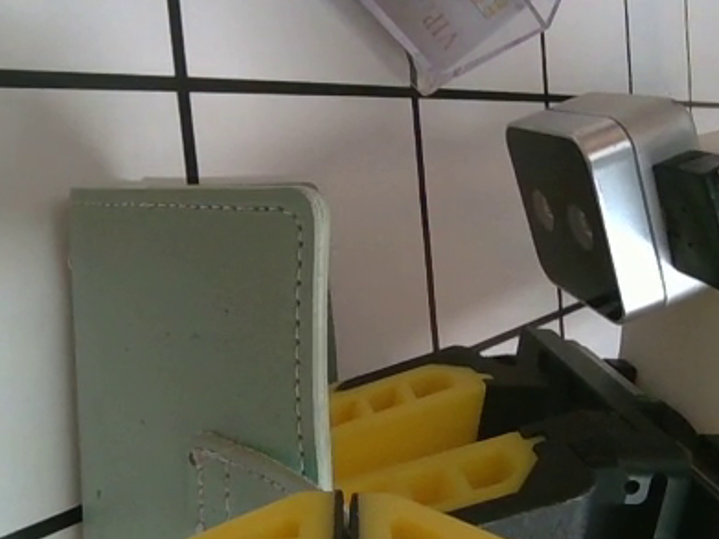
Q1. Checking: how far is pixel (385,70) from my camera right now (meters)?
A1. 0.249 m

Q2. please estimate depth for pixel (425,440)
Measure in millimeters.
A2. 172 mm

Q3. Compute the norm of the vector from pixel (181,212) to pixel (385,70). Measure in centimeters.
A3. 13.9 cm

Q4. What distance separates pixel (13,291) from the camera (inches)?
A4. 6.1 in

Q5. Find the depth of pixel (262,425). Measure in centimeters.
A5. 12.3 cm

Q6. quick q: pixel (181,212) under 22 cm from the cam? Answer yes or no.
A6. Yes

